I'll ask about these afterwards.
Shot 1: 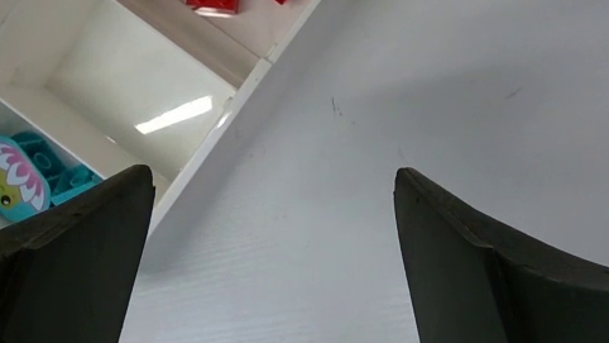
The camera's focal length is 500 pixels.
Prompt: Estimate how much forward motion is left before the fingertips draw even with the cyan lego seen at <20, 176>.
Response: 0.091 metres

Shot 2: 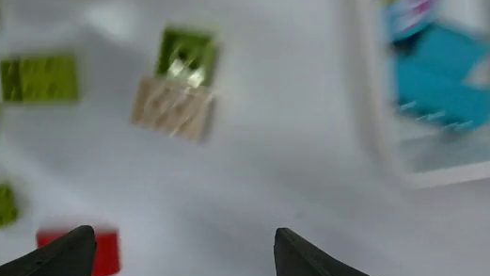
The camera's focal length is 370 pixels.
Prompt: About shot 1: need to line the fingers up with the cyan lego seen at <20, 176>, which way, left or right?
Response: left

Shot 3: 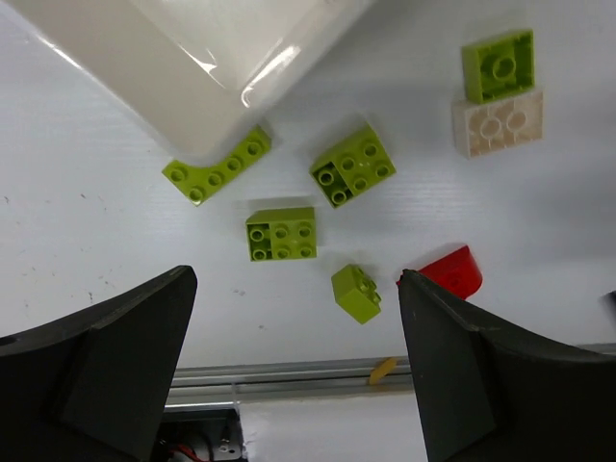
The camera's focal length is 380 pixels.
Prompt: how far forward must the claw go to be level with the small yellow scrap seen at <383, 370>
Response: 0.046 metres

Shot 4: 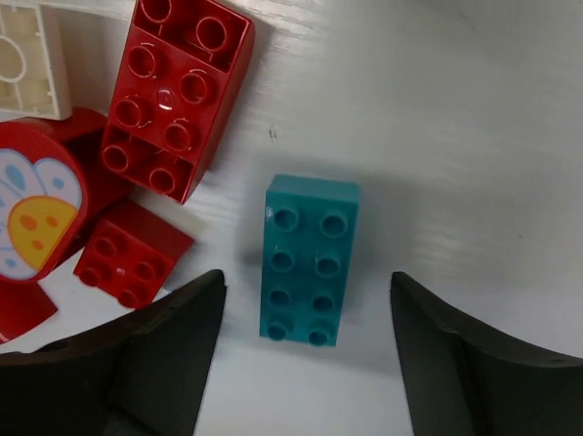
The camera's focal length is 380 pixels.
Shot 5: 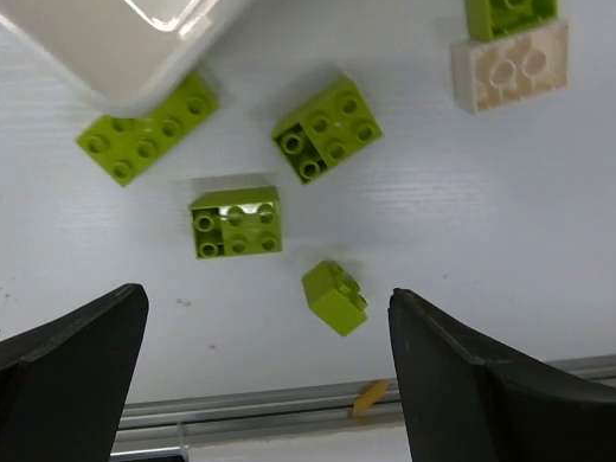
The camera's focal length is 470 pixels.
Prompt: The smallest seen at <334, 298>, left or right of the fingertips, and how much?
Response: right: 0.036 metres

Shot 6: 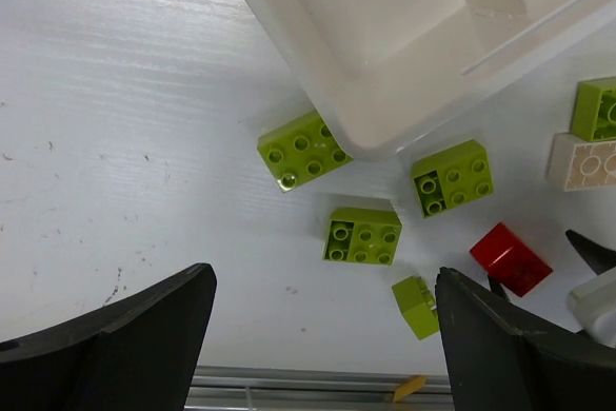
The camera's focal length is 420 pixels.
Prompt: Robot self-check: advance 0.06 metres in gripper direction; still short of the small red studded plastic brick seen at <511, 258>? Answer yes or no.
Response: yes

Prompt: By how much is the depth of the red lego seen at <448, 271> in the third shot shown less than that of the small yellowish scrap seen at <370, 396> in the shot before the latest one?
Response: 0.064 metres

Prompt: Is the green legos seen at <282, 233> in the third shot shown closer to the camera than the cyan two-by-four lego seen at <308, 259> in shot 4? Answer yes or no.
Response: no

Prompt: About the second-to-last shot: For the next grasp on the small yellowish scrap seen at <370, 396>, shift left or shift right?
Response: right

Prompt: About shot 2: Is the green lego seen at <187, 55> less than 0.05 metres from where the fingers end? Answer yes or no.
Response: no

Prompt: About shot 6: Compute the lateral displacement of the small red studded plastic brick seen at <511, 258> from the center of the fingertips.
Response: right: 0.130 metres

